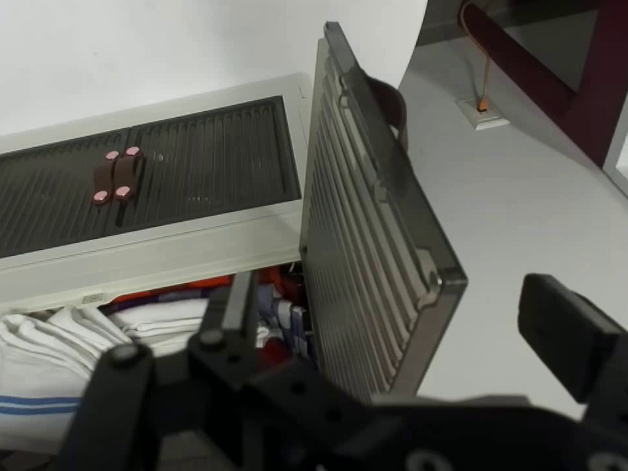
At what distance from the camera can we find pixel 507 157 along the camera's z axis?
36.17 inches

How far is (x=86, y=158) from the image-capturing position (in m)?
0.578

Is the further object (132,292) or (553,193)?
(553,193)

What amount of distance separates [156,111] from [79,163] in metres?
0.123

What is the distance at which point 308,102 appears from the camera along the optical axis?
1.891 ft

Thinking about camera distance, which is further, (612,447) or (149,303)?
(149,303)

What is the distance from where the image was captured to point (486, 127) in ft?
3.263

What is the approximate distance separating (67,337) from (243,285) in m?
0.333

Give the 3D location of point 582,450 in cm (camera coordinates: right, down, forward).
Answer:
(4.2, 3.4, 7.7)

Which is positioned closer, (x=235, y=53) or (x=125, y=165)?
(x=125, y=165)

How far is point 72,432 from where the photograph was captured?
0.278 ft

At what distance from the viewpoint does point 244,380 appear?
0.098m

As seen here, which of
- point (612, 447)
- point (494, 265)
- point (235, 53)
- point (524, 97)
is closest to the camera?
point (612, 447)

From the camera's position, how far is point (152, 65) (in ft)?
1.995

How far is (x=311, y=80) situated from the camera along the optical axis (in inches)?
24.65

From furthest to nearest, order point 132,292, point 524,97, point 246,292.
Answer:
point 524,97
point 132,292
point 246,292

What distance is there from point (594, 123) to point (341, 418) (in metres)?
0.922

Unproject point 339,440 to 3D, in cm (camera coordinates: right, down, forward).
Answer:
(0.4, 3.4, 8.0)

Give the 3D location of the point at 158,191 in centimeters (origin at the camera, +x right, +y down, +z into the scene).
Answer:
(-16.4, -4.6, 50.0)

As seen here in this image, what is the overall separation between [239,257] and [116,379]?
310 mm

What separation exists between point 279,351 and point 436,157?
65.1 cm

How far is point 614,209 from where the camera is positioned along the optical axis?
30.75 inches

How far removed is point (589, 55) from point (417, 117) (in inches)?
13.47
